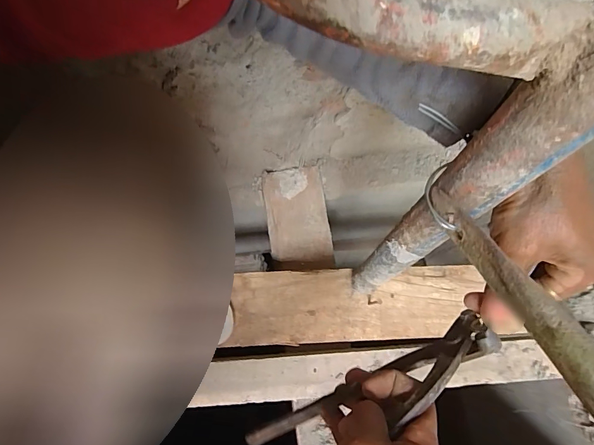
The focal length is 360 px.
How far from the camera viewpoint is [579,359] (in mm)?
146

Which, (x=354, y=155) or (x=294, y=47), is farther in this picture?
(x=354, y=155)

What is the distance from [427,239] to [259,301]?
33.8cm

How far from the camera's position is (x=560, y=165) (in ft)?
0.71

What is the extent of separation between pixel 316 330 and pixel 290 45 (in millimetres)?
430

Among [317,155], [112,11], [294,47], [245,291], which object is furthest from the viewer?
[317,155]

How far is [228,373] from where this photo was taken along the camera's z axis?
0.56 meters

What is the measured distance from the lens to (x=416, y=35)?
0.11m

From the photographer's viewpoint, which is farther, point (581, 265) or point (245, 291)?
point (245, 291)

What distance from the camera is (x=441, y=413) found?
1.16 m

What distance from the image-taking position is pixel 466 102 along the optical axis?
23.5cm

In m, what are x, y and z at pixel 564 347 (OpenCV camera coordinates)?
(0.113, 0.053, 0.153)

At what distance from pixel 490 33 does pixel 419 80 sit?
13.4 centimetres

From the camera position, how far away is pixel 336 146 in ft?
2.14

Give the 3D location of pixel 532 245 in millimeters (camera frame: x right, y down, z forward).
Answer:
(148, 15, 227)

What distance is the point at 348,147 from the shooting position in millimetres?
653

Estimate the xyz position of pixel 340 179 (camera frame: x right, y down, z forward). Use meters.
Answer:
(0.083, -0.083, 0.698)

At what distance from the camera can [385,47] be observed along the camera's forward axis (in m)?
0.11

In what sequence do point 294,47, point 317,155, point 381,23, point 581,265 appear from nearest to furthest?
point 381,23, point 581,265, point 294,47, point 317,155

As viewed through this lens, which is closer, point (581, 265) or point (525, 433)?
point (581, 265)

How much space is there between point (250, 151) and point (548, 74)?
52.1 centimetres

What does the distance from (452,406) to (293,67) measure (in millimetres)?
1181

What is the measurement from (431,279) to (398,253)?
26.6cm
